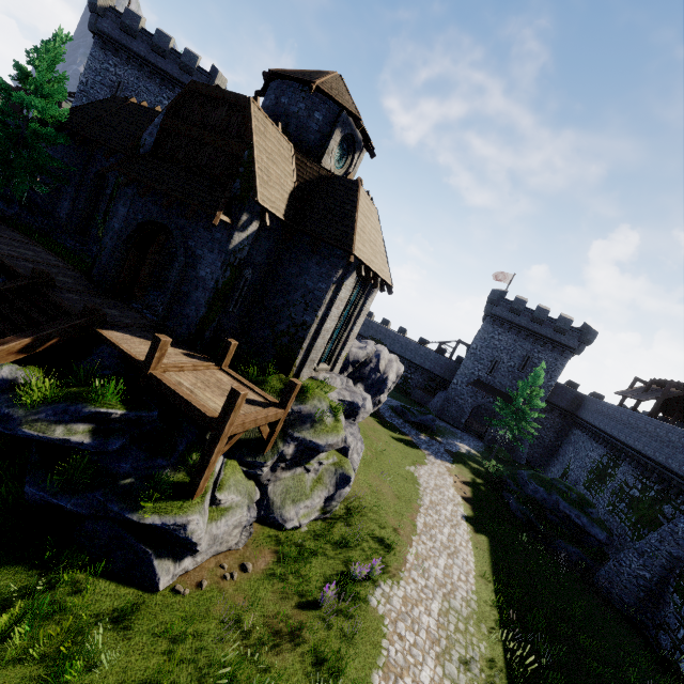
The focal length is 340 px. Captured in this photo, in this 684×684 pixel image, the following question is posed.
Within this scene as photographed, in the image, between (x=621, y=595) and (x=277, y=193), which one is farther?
(x=621, y=595)

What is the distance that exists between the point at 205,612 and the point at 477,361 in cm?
3930

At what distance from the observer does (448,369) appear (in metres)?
46.1

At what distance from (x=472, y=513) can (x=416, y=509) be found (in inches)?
218

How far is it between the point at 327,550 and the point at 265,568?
2.62 metres

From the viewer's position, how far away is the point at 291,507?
12359mm

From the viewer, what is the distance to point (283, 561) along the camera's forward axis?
424 inches

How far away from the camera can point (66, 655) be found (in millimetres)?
6461

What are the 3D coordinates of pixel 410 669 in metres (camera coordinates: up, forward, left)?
(-9.01, 9.41, -1.90)

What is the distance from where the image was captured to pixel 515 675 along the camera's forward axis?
10.9 metres

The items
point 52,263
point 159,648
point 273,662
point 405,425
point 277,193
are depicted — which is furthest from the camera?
point 405,425

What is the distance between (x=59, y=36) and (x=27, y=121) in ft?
14.1

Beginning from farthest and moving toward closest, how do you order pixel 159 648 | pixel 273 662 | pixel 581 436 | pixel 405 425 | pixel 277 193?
pixel 581 436 → pixel 405 425 → pixel 277 193 → pixel 273 662 → pixel 159 648

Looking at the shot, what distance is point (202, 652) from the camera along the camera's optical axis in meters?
7.50

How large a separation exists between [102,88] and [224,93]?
30444mm

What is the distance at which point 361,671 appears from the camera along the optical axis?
837 centimetres

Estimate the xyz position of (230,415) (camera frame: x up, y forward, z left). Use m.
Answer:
(-1.85, 8.65, 2.82)

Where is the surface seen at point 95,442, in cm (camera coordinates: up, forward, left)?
(-246, 834, 600)

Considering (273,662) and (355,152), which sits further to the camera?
(355,152)

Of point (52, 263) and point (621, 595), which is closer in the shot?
point (52, 263)

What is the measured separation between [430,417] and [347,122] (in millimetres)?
25870

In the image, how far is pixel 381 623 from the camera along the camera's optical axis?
10.3 meters

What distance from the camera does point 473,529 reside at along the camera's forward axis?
1902cm
